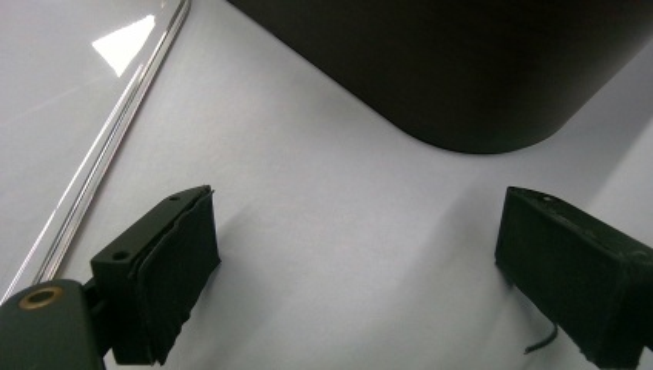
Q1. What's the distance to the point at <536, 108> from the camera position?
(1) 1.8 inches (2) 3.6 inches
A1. (2)

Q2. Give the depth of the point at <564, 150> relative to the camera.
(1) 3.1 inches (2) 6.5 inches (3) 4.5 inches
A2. (3)

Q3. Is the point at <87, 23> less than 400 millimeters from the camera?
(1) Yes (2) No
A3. (1)

